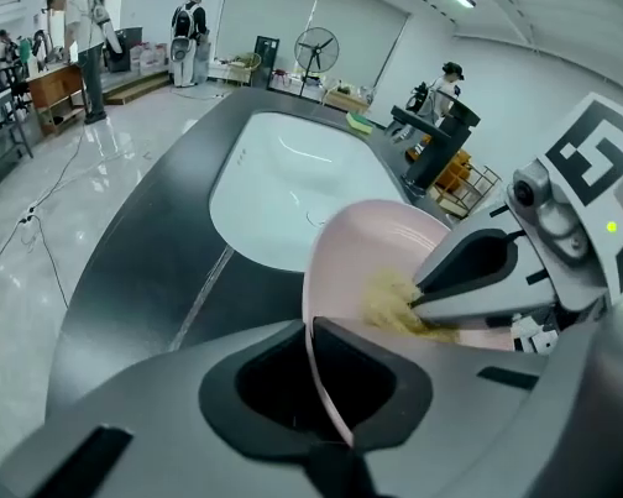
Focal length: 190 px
> Need the farther of the pink plate located at (382, 251) and the point at (177, 325) from the camera.
A. the point at (177, 325)
B. the pink plate located at (382, 251)
B. the pink plate located at (382, 251)
> Need the farther of the point at (475, 231) and the point at (462, 213) from the camera.
A. the point at (475, 231)
B. the point at (462, 213)
B. the point at (462, 213)
> Need the farther of the point at (294, 153) and the point at (250, 74) from the camera.
A. the point at (250, 74)
B. the point at (294, 153)
A. the point at (250, 74)
